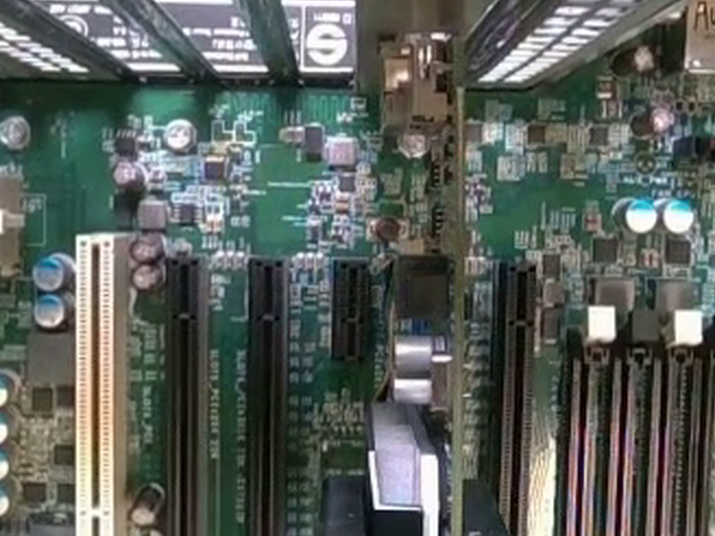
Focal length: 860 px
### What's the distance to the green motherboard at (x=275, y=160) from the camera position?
215 millimetres

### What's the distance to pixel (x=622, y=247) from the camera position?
218 millimetres

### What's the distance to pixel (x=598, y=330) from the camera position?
201 millimetres

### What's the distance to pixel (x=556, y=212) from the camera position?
217 millimetres

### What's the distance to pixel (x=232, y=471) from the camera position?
218 millimetres

